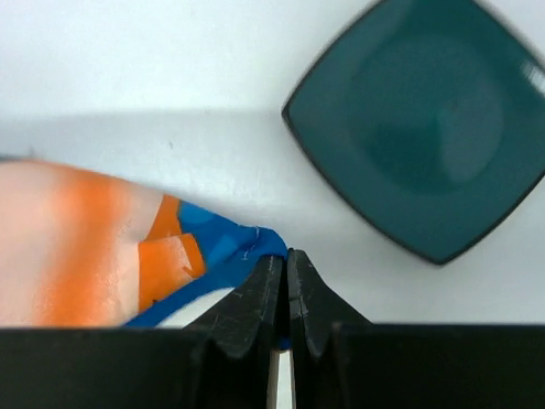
Q: From this vantage point, how far off is the spot at (219,163)?
A: 340 mm
Q: From this vantage point, how far off is the spot at (540,218)?
A: 338 mm
Q: From this vantage point, how far off is the spot at (422,272)?
A: 336 mm
